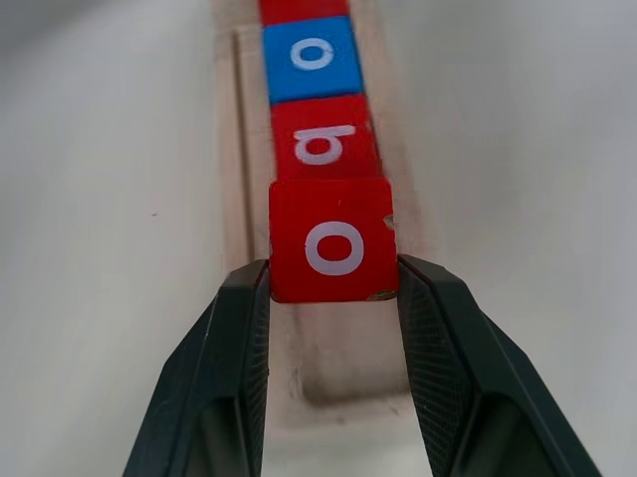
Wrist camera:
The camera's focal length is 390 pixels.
Query: The spot at (149, 223) is how far from the camera?
[A] 3 inches [B] 5 inches [C] 8 inches
Result: [B]
Query: Estimate, in the real 3D scene, the distance from the spot at (290, 307) to the spot at (463, 292). (in inches)
Result: 2 inches.
Query: Roughly how far is the spot at (505, 361) from the spot at (385, 230) in the actual scene?
[A] 9 inches [B] 3 inches [C] 5 inches [D] 2 inches
Result: [D]
Query: Need to know the nearer one: the spot at (526, 364) or the spot at (421, 416).
[A] the spot at (421, 416) [B] the spot at (526, 364)
Result: [B]
Query: What is the depth value of the spot at (463, 292)?
[A] 3 inches [B] 7 inches [C] 5 inches
Result: [A]
